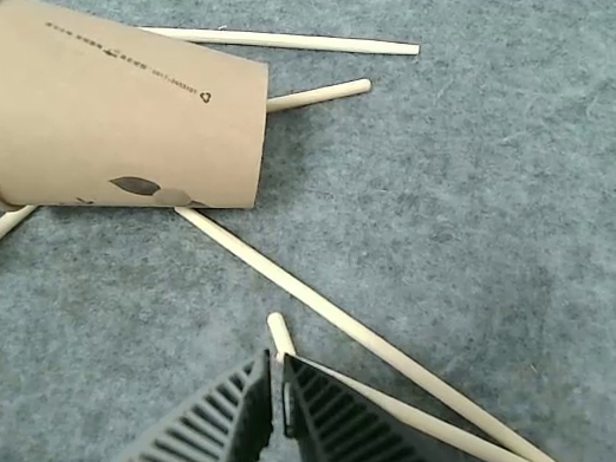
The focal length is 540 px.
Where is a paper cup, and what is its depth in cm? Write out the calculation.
Pixel: (89, 109)
Endpoints: (114, 23), (114, 205)
Size in pixels = 205 - 23 = 182 px
Real size: about 4.7 cm
Depth = focal length * real size / size in pixels = 540 * 4.7 / 182 = 13.9 cm
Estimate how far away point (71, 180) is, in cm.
14.3
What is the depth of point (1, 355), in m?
0.15
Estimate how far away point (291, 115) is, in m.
0.18
